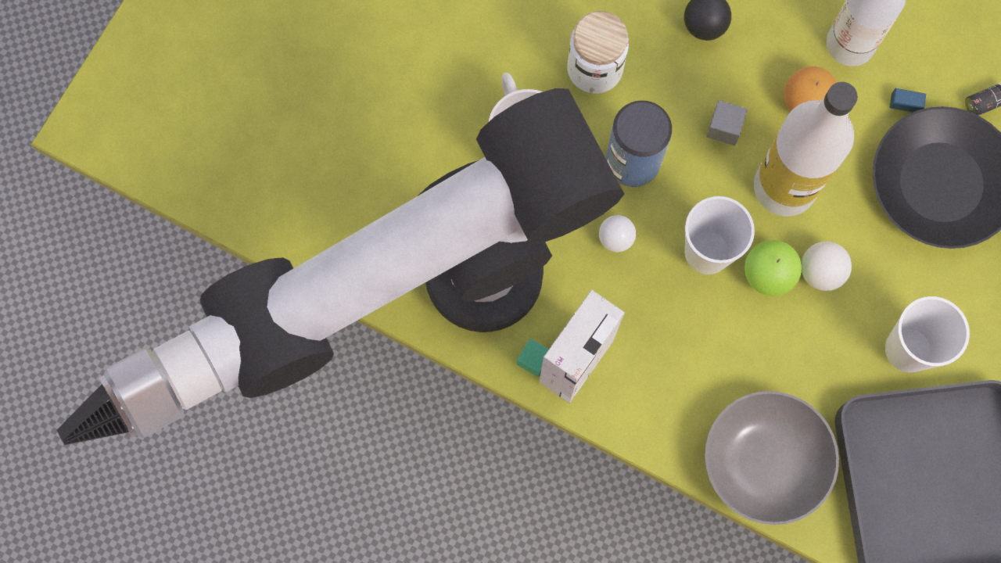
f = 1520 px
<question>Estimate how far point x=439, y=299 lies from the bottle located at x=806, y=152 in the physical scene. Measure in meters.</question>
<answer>0.44</answer>
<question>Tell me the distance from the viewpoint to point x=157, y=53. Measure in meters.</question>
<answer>1.84</answer>
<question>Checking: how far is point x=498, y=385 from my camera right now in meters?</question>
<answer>1.75</answer>
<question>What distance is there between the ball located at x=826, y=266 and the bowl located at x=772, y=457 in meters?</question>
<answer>0.23</answer>
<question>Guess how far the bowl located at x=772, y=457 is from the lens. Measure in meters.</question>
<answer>1.72</answer>
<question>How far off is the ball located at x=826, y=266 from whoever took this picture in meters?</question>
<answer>1.72</answer>
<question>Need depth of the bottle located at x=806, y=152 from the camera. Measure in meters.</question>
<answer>1.60</answer>
